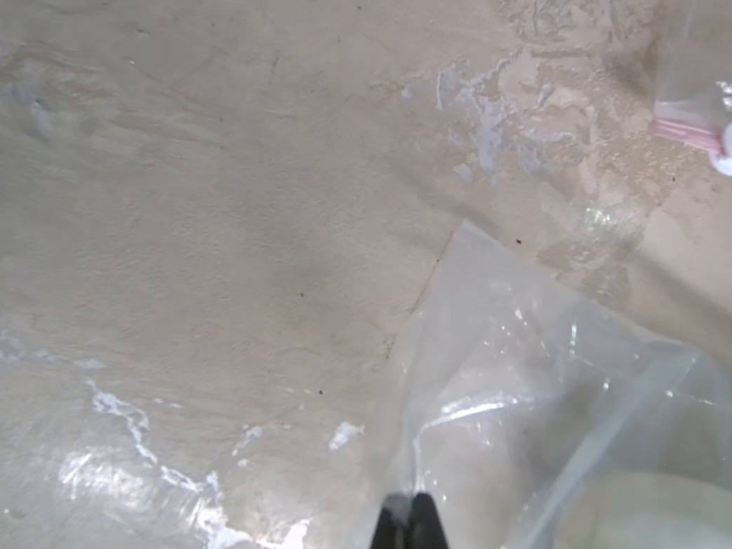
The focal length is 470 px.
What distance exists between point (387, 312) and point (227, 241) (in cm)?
5.8

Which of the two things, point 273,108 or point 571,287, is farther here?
point 571,287

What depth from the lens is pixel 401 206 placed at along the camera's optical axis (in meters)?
0.17

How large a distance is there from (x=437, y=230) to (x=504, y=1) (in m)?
0.08

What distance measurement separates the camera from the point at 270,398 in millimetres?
162

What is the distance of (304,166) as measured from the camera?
0.16 metres

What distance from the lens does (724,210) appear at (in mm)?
198

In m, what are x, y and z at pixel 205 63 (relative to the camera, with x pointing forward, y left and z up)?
(0.149, 0.049, 0.062)

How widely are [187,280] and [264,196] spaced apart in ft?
0.11

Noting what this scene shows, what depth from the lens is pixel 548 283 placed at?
0.18m

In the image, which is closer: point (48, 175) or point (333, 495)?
point (48, 175)

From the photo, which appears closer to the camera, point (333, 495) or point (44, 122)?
point (44, 122)

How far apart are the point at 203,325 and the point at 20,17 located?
9.6cm

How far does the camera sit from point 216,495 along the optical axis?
16.2cm

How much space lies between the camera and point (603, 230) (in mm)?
184

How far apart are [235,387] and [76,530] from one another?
58 millimetres

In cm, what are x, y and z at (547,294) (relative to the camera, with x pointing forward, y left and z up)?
(18.0, -7.2, -0.7)

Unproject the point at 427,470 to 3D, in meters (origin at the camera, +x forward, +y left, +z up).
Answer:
(0.173, -0.023, -0.066)

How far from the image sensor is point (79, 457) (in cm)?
15.3

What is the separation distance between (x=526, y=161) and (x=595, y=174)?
3.2cm

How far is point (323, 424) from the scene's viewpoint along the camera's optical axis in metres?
0.17
